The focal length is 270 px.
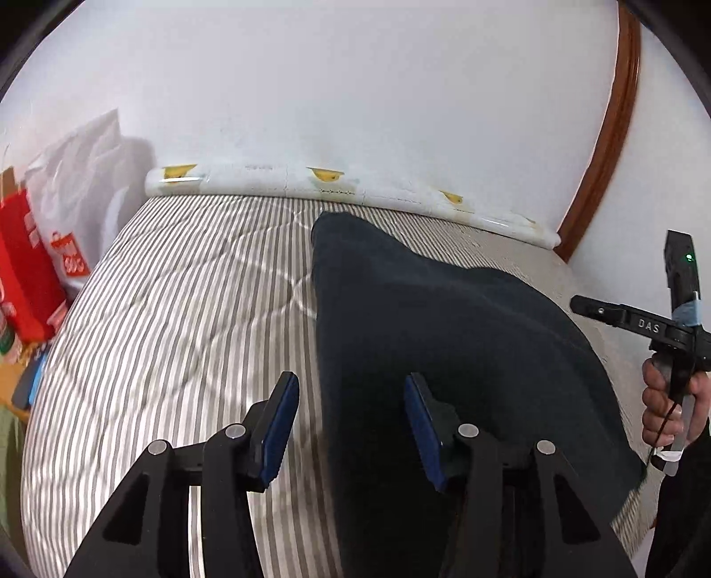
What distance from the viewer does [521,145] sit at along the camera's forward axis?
411 mm

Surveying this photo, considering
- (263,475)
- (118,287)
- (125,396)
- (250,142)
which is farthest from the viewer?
(250,142)

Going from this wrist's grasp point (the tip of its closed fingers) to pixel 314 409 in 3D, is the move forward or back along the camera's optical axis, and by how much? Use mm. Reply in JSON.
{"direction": "forward", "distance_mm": 42}

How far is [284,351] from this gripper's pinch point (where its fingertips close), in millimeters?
85

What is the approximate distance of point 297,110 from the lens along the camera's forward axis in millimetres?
339

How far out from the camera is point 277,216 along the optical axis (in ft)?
1.100

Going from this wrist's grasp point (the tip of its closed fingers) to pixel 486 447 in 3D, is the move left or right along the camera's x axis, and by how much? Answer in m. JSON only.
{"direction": "right", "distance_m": 0.040}

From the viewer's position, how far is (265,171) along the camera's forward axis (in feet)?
1.233

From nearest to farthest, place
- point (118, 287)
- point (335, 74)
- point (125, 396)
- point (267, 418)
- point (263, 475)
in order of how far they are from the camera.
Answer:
point (263, 475) → point (267, 418) → point (125, 396) → point (118, 287) → point (335, 74)

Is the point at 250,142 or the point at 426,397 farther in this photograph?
the point at 250,142

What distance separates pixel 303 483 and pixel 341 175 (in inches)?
16.21

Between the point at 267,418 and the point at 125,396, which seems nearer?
the point at 267,418

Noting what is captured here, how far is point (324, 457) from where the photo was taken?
5.93 inches

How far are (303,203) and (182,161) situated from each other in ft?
0.769

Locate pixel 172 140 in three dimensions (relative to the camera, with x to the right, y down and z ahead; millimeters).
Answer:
(-294, -276, 318)

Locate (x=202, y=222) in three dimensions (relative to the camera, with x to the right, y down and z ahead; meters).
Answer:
(-0.186, -0.107, 0.297)

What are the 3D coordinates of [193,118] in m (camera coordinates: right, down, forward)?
(-0.249, -0.299, 0.306)

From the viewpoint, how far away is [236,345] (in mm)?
193

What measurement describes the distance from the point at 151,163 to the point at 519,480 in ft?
1.861

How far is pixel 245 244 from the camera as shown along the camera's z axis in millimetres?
281

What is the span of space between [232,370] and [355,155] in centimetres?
38.9

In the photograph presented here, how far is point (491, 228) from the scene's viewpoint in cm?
47.1

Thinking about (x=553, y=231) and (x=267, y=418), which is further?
(x=553, y=231)

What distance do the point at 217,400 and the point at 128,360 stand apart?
0.282 feet

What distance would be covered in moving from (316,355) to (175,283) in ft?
0.501

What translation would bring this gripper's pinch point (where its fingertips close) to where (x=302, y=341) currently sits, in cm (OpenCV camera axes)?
(-3.7, -0.9, 7.9)

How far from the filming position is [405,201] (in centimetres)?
43.2
